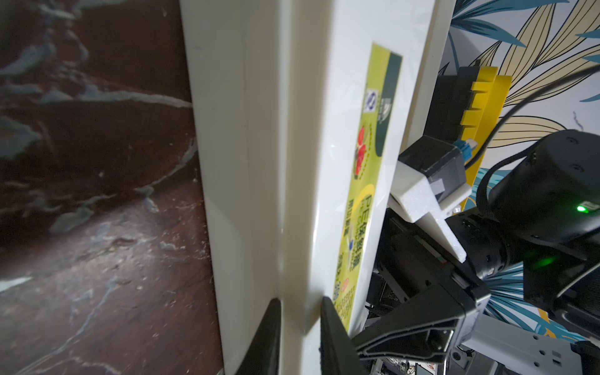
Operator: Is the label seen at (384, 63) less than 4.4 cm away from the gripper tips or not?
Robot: no
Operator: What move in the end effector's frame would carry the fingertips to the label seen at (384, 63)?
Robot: 2.9 cm right, 9.1 cm up, 1.8 cm forward
